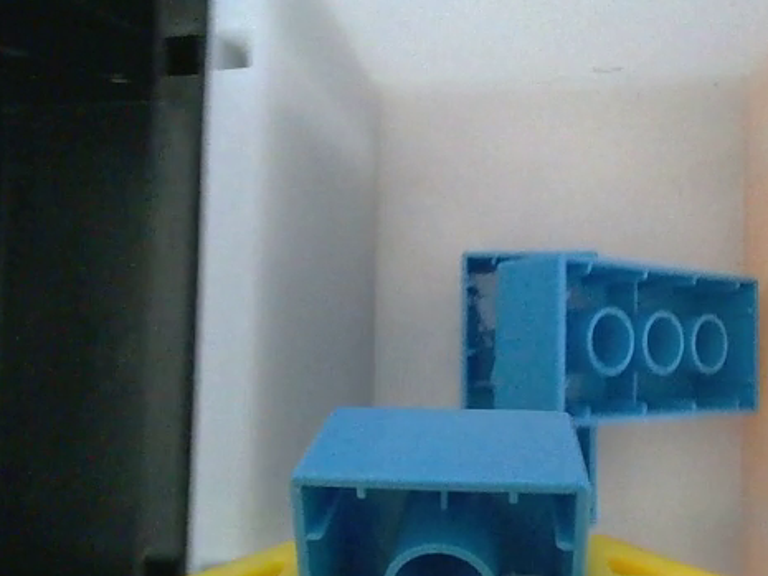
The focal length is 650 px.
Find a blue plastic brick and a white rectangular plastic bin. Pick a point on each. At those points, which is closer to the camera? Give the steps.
Blue plastic brick: at (445, 520), depth ≈ 7.2 cm
White rectangular plastic bin: at (719, 99), depth ≈ 16.9 cm
Comparison: 7.2 < 16.9
Closer: blue plastic brick
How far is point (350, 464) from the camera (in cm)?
7.0
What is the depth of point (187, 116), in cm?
10.9
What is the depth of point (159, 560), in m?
0.107
